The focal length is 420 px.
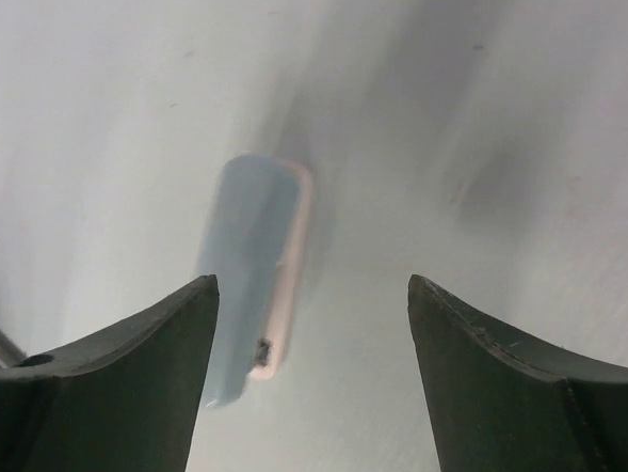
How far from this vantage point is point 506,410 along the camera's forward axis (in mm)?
73

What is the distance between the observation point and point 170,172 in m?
0.23

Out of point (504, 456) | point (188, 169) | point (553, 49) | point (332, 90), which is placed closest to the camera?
point (504, 456)

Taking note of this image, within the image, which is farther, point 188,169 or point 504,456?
point 188,169

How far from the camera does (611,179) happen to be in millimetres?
141

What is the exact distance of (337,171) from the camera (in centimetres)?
18.4

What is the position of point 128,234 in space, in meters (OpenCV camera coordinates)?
(-0.110, -0.001, 0.244)

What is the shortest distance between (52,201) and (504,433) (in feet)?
0.96

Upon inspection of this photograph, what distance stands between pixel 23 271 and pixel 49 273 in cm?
3.0

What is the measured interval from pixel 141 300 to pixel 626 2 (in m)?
0.26

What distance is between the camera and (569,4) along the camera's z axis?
0.14m

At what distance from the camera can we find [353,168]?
181 millimetres

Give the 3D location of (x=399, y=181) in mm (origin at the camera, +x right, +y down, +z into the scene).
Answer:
(35, -23, 172)

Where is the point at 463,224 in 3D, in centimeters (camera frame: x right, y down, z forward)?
(5.8, -0.5, 16.3)

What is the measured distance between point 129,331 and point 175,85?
0.537 ft

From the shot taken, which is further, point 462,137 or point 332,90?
point 332,90

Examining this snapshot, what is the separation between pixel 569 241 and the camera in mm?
148

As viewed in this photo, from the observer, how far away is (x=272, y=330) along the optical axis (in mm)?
207

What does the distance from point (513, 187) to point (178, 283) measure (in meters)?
0.17

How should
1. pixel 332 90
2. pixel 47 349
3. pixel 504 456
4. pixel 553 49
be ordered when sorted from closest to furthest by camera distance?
1. pixel 504 456
2. pixel 553 49
3. pixel 332 90
4. pixel 47 349

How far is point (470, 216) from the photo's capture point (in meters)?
0.16

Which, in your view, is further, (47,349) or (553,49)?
(47,349)
